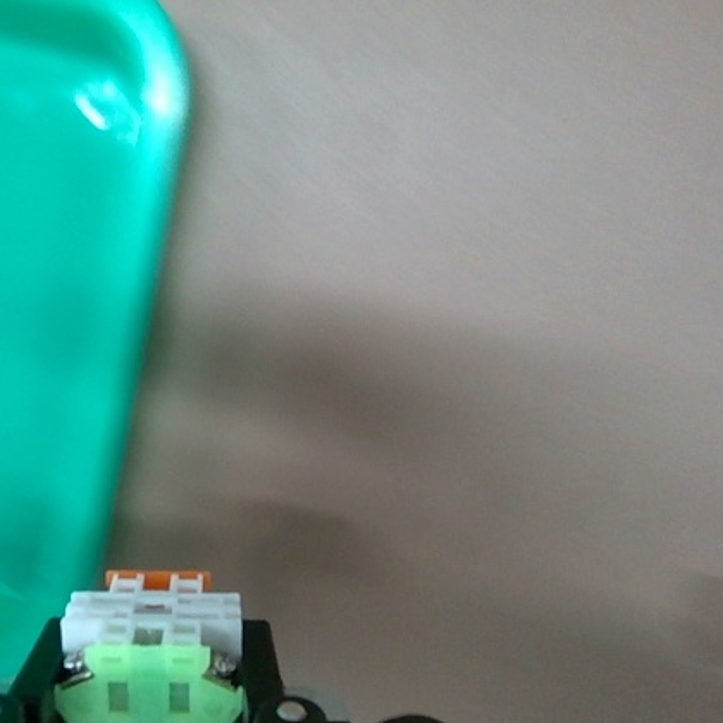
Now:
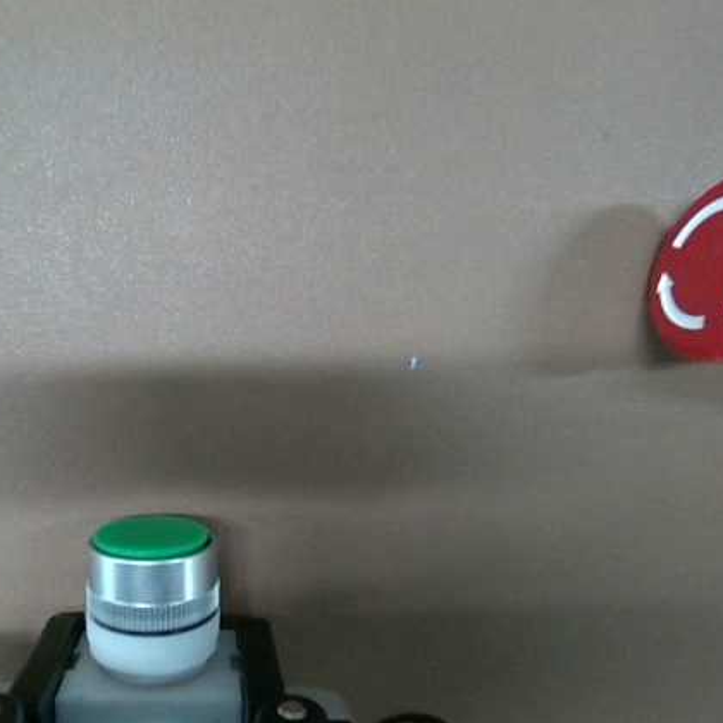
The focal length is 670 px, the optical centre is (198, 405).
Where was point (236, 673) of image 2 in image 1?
on the gripper
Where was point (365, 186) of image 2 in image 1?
out of view
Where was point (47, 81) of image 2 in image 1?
out of view
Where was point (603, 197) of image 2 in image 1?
out of view
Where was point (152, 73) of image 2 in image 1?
out of view
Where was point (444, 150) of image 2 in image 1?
out of view
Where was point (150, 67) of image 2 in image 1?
out of view
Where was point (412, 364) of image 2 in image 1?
out of view
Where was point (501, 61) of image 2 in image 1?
out of view
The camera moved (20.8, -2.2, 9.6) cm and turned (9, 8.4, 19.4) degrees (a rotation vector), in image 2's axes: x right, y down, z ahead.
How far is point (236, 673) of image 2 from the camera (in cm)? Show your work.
Match in image 1: it moves with the camera, so can't triangulate
Estimated depth: about 13.7 cm
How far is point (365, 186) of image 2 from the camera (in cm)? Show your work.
Match in image 1: out of view, so can't triangulate
Estimated depth: about 14.8 cm
